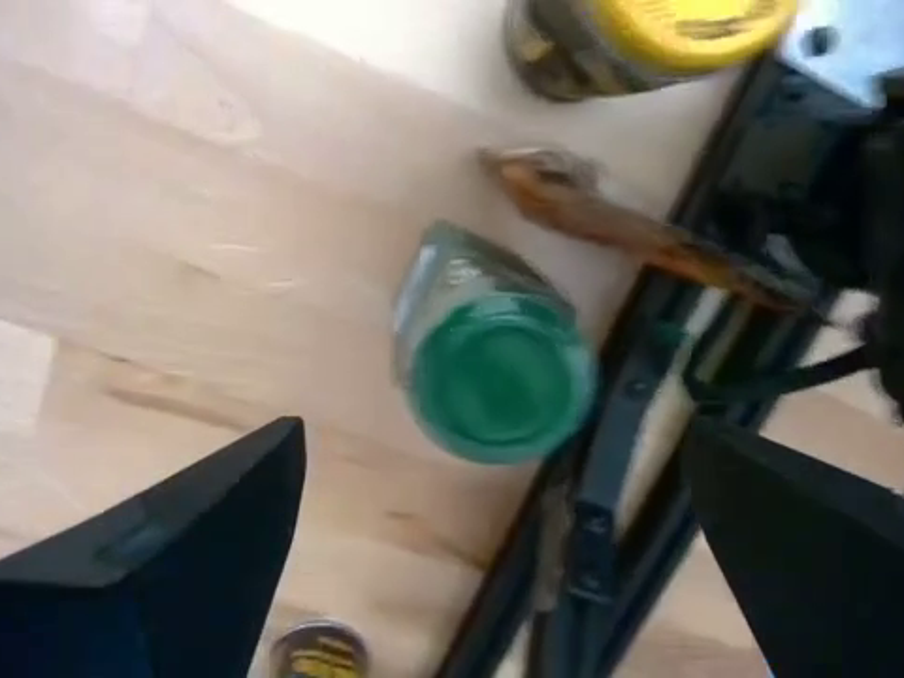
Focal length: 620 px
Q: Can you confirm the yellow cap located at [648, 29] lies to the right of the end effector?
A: yep
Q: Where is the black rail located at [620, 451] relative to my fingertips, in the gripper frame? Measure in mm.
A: 56 millimeters right, 69 millimeters down, 111 millimeters forward
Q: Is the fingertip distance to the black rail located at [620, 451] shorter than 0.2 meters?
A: yep
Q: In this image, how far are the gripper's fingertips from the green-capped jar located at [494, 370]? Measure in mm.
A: about 35 millimeters
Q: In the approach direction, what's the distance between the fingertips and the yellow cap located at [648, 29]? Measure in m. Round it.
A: about 0.04 meters
